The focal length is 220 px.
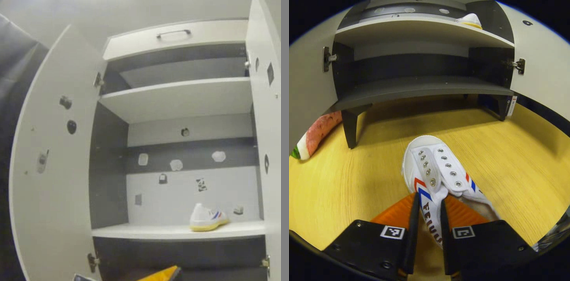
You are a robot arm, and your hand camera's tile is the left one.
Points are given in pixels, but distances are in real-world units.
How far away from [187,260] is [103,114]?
689 mm

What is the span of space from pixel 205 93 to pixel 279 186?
0.486m

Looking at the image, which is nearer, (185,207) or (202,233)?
(202,233)

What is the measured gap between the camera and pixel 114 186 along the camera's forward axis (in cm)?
81.7

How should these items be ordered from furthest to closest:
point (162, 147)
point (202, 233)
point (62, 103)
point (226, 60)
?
point (162, 147) > point (226, 60) > point (62, 103) > point (202, 233)

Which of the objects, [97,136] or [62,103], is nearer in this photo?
[62,103]

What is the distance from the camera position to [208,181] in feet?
2.573

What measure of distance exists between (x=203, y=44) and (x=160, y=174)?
58.1 centimetres

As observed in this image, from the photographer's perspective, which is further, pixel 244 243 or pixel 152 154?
pixel 152 154

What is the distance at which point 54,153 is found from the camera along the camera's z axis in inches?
21.14

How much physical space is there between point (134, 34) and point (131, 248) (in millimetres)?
923

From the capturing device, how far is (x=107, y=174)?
0.785 m

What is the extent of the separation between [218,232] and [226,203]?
0.317 m

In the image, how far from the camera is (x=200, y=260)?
27.01 inches

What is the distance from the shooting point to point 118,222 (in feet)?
2.571

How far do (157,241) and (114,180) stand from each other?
315 millimetres

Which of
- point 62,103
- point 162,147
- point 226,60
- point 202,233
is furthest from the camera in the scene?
point 162,147

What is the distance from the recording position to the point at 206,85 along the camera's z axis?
2.104ft

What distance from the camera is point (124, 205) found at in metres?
0.857

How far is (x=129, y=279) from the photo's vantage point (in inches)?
23.17

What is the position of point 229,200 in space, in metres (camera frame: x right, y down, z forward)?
(0.324, 0.255, 0.723)

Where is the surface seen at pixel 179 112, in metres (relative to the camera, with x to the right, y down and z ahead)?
(0.151, -0.128, 0.872)

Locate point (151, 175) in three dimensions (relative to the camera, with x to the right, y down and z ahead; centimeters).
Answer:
(4.6, 16.2, 88.3)
